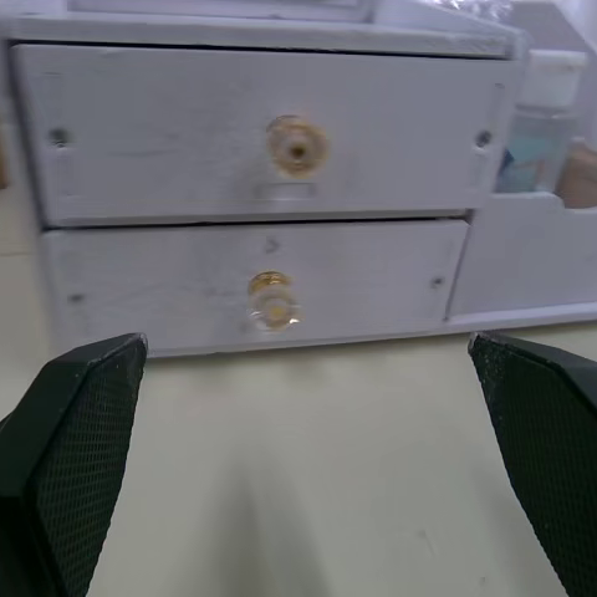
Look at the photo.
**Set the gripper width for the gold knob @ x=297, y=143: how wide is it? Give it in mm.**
Looks like 19mm.

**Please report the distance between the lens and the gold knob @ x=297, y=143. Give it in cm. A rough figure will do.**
15cm from the camera.

